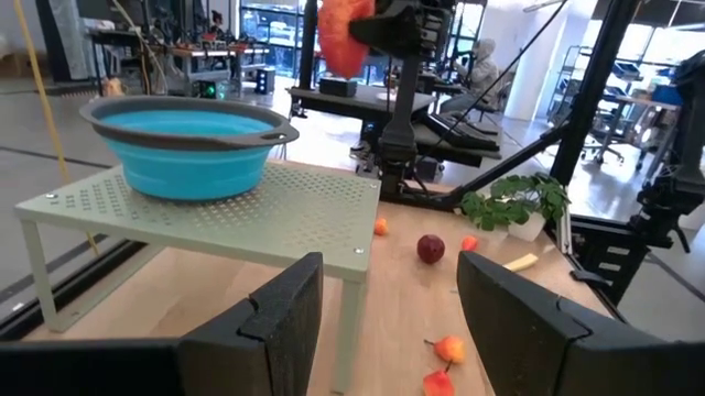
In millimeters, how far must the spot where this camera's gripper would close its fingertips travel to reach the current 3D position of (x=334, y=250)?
208

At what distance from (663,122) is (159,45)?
6.14 m

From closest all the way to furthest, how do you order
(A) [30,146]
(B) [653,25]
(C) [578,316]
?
(C) [578,316], (A) [30,146], (B) [653,25]

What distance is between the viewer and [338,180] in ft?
1.57

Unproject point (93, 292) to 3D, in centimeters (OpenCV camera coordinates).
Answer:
(-32.3, 11.1, 43.4)

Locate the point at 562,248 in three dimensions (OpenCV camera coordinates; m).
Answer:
(0.419, 0.093, 0.717)

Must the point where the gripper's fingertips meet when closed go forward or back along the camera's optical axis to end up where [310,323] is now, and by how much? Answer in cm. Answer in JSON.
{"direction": "back", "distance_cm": 2.3}

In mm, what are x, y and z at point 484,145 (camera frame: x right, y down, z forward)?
(416, -182, 1151)

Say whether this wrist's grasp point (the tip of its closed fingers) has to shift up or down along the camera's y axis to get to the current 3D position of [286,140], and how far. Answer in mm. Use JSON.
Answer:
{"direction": "up", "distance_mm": 77}

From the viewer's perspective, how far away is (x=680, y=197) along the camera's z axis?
29.01 inches

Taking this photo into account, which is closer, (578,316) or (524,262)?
(578,316)

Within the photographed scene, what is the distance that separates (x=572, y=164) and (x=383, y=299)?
0.53m

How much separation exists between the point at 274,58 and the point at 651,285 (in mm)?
4714

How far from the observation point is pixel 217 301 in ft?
1.48

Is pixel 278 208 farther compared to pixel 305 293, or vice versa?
pixel 278 208

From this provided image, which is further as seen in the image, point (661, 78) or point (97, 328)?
point (661, 78)

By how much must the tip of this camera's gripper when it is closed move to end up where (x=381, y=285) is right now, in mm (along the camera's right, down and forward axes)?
(29, 105, 422)

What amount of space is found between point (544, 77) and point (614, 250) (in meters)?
4.66

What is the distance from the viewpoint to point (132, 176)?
33.6 centimetres

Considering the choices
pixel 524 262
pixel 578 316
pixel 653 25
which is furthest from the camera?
pixel 653 25

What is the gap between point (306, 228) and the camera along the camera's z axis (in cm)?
34.4

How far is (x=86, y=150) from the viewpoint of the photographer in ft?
10.28

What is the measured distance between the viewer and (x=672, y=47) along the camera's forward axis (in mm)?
4336

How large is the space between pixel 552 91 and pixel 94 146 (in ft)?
17.43

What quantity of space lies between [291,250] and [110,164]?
3.30 meters

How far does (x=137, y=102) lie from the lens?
1.369 feet

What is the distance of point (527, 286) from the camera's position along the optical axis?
0.260 ft
